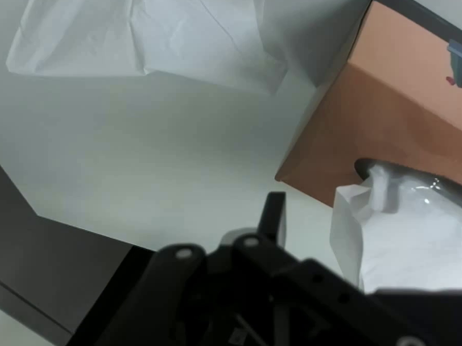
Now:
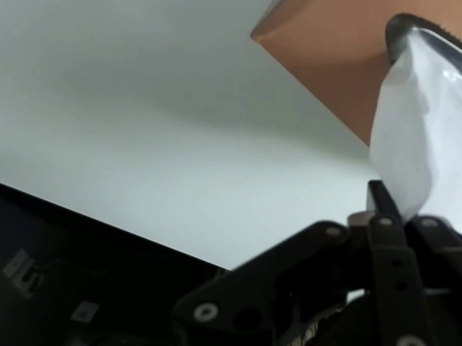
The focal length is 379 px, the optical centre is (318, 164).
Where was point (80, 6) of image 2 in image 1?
[185, 138]
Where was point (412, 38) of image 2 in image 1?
[373, 170]
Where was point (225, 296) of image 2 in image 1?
on the gripper
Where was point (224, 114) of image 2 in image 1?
[294, 191]
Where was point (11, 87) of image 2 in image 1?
[154, 192]
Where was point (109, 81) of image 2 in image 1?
[212, 180]
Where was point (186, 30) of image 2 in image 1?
[253, 141]
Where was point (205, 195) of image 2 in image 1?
[296, 249]
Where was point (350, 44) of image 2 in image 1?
[336, 177]
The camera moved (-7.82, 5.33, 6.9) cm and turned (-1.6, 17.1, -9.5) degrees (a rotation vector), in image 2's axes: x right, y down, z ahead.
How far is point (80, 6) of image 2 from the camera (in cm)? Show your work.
Same point in image 1: (185, 138)
Lens distortion: small
Without the rotation = (185, 138) rotated by (1.6, -17.1, 9.5) degrees = (47, 86)
Disparity in y = 86 − 6 = 80 px
Pixels from centre = 86 − 164 = -78 px
Depth = (focal length × move down − pixels from centre × move ahead) / disparity = (379 × 5.33 − (-78) × 6.9) / 80 = (2020.07 − (-538.2)) / 80 = 2558.27 / 80 = 32.0 cm
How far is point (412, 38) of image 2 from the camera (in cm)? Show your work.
Same point in image 1: (373, 170)
Lens distortion: small
Without the rotation = (373, 170) rotated by (1.6, -17.1, 9.5) degrees = (259, 159)
Disparity in x = 259 − 412 = -153 px
Pixels from centre = 259 − 318 = -59 px
Depth = (focal length × move right − pixels from centre × move ahead) / disparity = (379 × (-7.82) − (-59) × 6.9) / (-153) = (-2963.78 − (-407.1)) / (-153) = -2556.68 / (-153) = 16.7 cm
